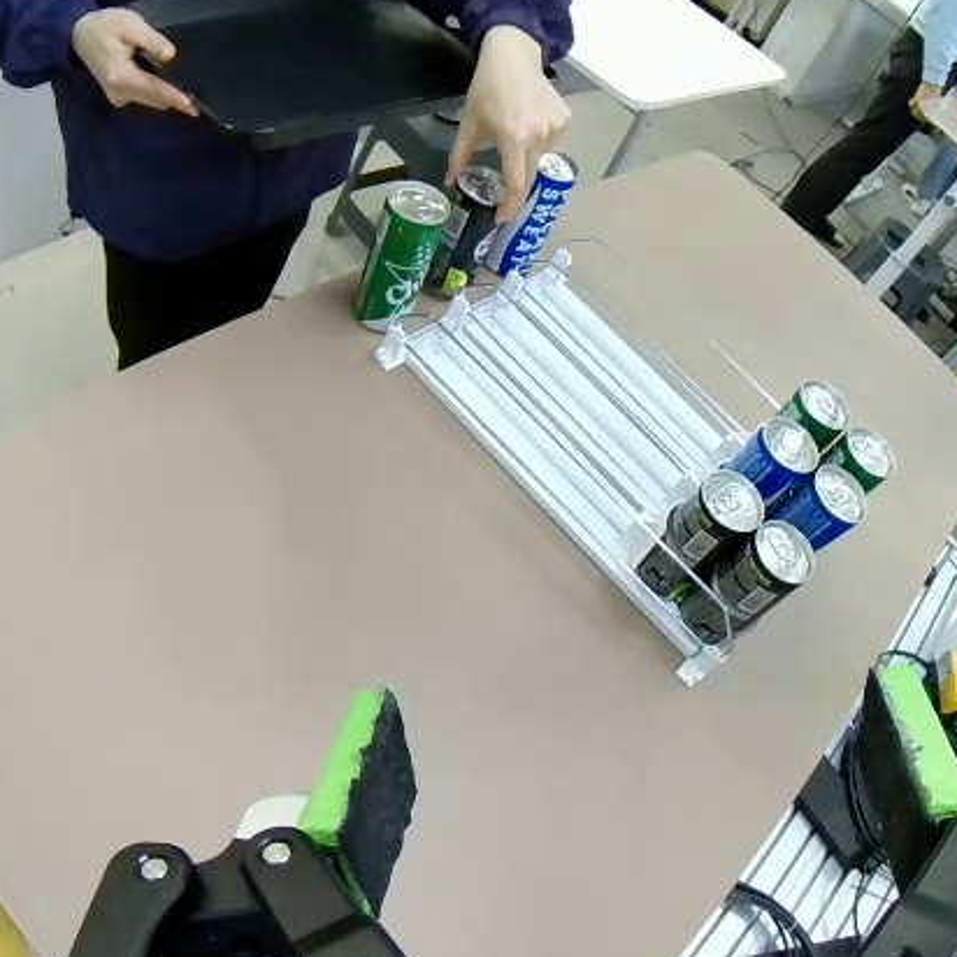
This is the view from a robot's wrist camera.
Suppose the Pepsi can at (558,182) is rotated so it points at the green can at (414,217). Does it then point left or right in the camera's view?
1: left
2: right
1
With a horizontal ruler's zero at the left edge of the photo, which has the larger reading, the Pepsi can at (558,182) or the blue can at (828,507)?
1: the Pepsi can
2: the blue can
2
A crop window is centered on the green can at (414,217). To re-center it on the blue can at (828,507), which way should it slide, right or left?
1: left
2: right
2
